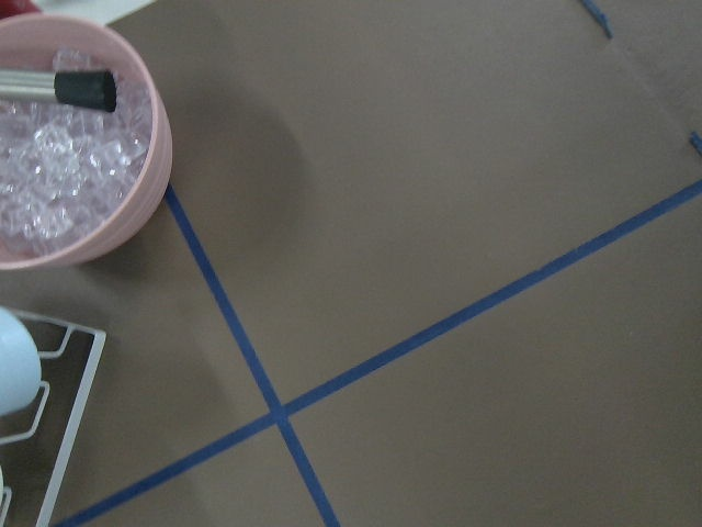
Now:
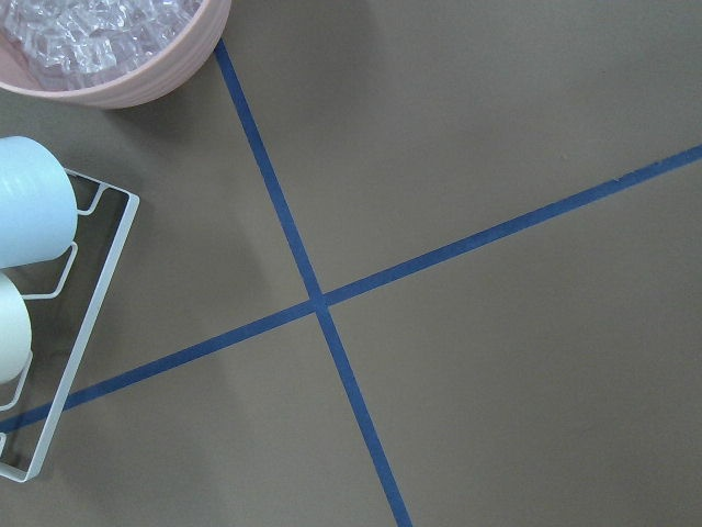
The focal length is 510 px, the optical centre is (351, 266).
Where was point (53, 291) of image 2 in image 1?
[28, 430]
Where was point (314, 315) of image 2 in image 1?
[275, 427]
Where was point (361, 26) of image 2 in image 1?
[294, 158]
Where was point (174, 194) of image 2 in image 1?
[138, 326]
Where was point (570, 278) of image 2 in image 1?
[509, 365]
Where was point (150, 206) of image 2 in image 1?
[116, 341]
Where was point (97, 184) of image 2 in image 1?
[64, 328]
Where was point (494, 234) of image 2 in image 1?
[433, 332]
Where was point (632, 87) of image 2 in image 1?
[539, 185]
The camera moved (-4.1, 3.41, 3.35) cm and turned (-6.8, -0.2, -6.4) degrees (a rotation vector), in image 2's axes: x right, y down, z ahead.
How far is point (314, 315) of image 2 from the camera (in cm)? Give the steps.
Same point in image 1: (275, 427)
Lens distortion: small
Without the rotation = (275, 427) rotated by (6.8, 0.2, 6.4) degrees = (265, 354)
Shift in x = 265 - 314 = -49 px
Pixels from centre = 265 - 351 = -86 px
Depth = (focal length * move right - pixels from centre * move ahead) / shift = (510 * (-4.1) - (-86) * 3.35) / (-49) = (-2091 - (-288.1)) / (-49) = -1802.9 / (-49) = 36.8 cm
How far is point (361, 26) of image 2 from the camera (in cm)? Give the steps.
Same point in image 1: (294, 158)
Lens distortion: small
Without the rotation = (294, 158) rotated by (6.8, 0.2, 6.4) degrees = (310, 87)
Shift in y = 87 - 26 = 61 px
Pixels from centre = 87 - 266 = -179 px
Depth = (focal length * move down - pixels from centre * move ahead) / shift = (510 * 3.41 - (-179) * 3.35) / 61 = (1739.1 - (-599.65)) / 61 = 2338.75 / 61 = 38.3 cm
